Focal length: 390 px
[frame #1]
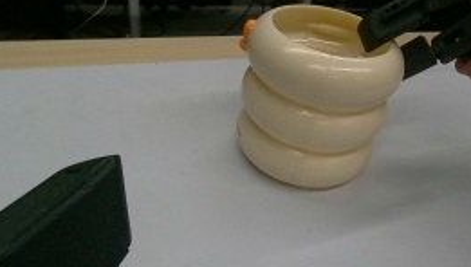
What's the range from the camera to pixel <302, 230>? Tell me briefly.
I'd say 24.3 cm.

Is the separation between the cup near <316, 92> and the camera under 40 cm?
Yes

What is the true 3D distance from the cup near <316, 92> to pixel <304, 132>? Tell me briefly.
Roughly 2.9 cm in a straight line.

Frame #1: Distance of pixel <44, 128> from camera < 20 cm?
No

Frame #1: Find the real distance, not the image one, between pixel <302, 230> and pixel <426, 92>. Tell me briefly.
It comes to 25.6 cm.

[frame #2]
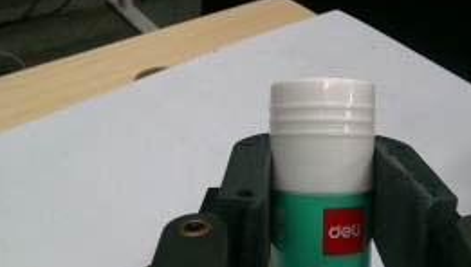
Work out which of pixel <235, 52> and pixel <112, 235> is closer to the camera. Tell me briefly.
That's pixel <112, 235>.

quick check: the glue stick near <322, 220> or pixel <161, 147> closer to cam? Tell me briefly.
The glue stick near <322, 220> sits closer.

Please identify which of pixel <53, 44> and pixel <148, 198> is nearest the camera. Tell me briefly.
Closer: pixel <148, 198>

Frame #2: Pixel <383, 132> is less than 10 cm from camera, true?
No

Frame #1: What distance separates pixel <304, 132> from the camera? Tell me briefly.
24.2 cm or so.

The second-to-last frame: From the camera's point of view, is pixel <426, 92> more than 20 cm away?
Yes

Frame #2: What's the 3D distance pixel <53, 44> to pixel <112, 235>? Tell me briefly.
Around 145.0 cm.

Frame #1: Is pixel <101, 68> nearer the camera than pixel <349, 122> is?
No

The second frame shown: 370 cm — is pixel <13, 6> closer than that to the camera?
Yes

